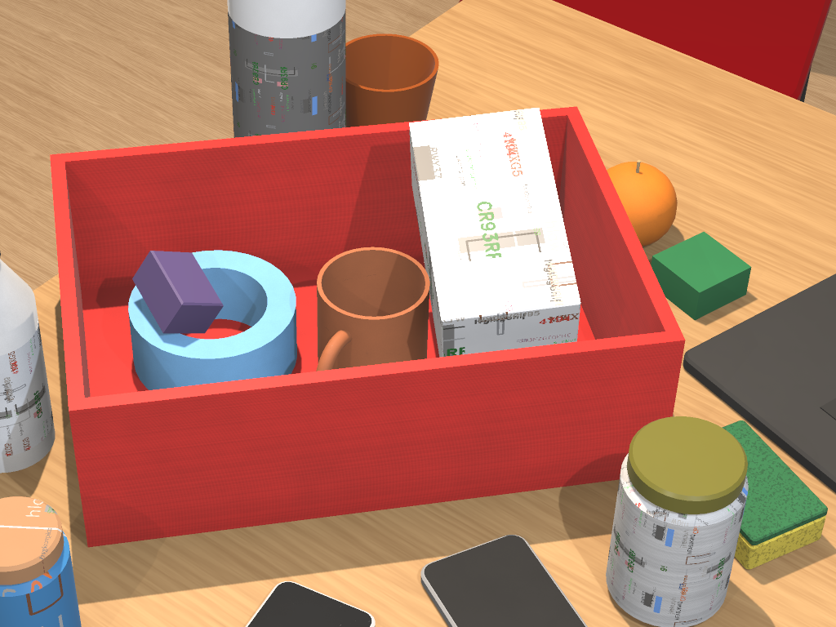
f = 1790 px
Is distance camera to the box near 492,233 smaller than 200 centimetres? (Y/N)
Y
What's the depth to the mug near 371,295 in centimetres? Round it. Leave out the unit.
124
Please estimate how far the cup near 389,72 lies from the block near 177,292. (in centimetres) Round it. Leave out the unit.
36
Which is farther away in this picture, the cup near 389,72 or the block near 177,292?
cup
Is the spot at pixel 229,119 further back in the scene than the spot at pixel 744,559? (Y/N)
Y
